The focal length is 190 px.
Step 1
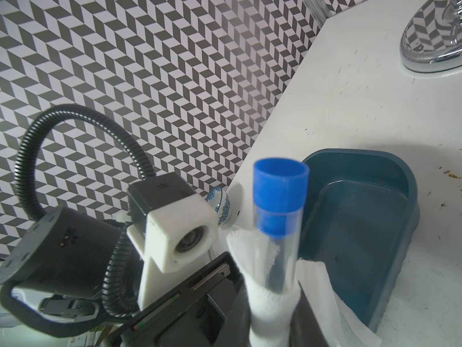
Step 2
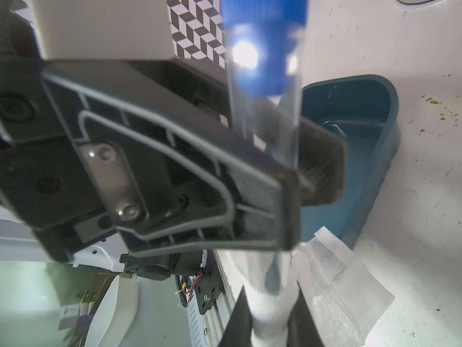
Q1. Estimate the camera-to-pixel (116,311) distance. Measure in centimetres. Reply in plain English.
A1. About 54.3 centimeters.

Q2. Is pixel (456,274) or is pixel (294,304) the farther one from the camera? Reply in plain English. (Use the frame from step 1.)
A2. Pixel (456,274), by depth.

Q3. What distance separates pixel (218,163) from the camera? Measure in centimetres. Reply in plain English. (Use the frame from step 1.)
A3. Around 63.7 centimeters.

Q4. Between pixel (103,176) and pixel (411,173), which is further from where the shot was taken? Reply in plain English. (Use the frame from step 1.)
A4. My answer is pixel (103,176).

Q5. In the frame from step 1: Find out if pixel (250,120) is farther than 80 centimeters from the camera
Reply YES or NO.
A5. NO

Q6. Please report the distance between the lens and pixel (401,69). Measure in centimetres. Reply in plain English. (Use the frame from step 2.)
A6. Roughly 23.0 centimeters from the viewpoint.

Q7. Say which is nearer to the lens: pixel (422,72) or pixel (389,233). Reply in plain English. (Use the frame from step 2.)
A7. Pixel (389,233) sits closer.

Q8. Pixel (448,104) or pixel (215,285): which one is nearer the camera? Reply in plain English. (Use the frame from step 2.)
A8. Pixel (448,104) is nearer the lens.

